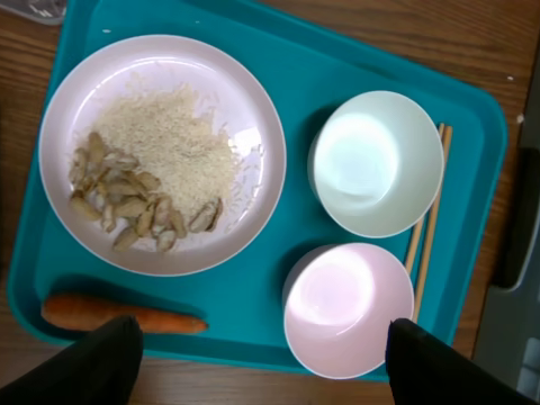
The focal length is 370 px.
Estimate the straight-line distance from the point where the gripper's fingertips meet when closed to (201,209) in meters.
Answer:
0.218

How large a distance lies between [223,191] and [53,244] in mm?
141

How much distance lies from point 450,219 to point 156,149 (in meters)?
0.298

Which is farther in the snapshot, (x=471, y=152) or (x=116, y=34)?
(x=471, y=152)

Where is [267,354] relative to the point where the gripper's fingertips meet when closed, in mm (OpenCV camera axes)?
(-1, 108, 244)

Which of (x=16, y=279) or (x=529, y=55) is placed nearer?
(x=16, y=279)

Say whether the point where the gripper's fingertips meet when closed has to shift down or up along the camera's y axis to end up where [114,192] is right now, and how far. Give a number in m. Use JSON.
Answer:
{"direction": "up", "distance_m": 0.041}

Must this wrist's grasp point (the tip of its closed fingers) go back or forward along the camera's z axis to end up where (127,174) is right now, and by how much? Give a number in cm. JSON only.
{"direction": "forward", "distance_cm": 18.1}

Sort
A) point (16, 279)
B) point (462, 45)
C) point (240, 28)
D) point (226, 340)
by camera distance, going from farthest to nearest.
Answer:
point (462, 45) > point (226, 340) > point (240, 28) > point (16, 279)

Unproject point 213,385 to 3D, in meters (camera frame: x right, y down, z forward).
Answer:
(-0.053, 0.169, 0.335)

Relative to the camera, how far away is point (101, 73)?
27.2cm

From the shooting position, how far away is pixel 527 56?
38.5 cm

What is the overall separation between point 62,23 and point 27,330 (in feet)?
0.776

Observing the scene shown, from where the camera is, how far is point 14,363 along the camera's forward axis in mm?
289

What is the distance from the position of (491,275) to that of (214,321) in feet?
1.004

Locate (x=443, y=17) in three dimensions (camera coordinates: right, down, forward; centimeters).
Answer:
(16.9, -18.0, 35.5)

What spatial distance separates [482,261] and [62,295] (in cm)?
41.0

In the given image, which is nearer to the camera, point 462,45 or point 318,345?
point 318,345

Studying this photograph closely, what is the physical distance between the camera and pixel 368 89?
342 millimetres

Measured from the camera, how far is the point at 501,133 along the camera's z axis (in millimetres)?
367

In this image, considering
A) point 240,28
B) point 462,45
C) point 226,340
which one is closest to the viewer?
point 240,28

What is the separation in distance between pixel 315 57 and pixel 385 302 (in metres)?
0.233

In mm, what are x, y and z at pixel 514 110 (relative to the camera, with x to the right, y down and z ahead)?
(260, -98, 389)

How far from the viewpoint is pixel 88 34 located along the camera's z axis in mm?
276

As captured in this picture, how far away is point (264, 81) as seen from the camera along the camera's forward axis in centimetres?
31.7

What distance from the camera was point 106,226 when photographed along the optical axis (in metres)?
0.289

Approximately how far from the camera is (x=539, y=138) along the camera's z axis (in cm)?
37.3
